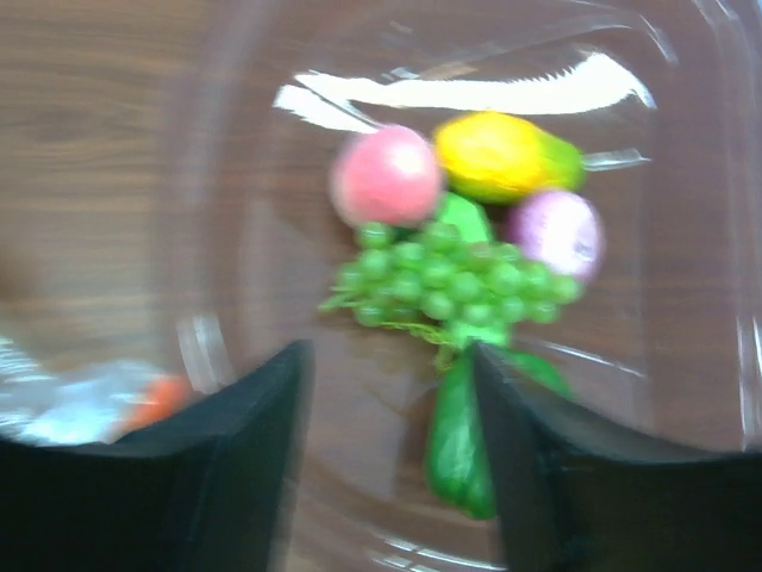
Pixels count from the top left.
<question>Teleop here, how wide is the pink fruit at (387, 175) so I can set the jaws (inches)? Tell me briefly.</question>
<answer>Around 2.9 in, I'd say.</answer>
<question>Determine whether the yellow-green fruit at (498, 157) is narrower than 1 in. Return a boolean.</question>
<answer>false</answer>
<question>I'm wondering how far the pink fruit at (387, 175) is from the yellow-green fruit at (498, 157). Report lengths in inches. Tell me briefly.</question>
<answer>Estimated: 3.1 in.</answer>
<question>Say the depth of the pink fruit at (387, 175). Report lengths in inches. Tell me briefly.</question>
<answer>11.5 in.</answer>
